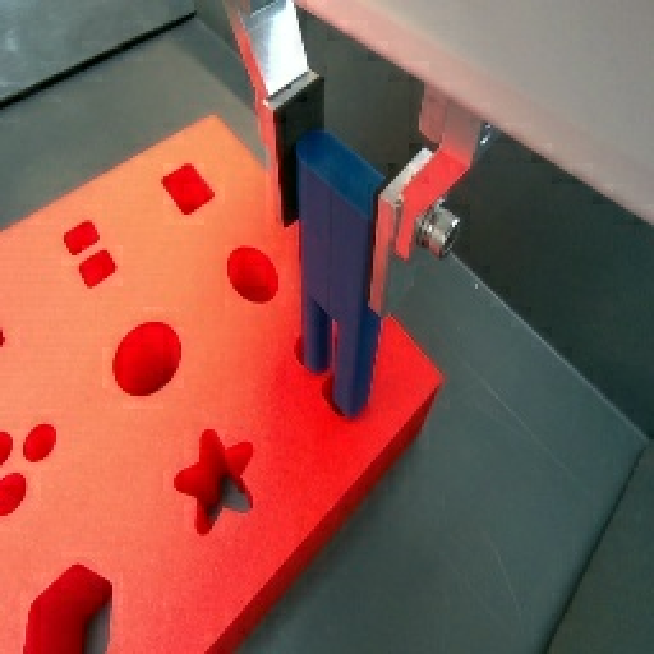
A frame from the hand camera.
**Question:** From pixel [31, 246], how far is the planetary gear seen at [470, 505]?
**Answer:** no planetary gear in this image

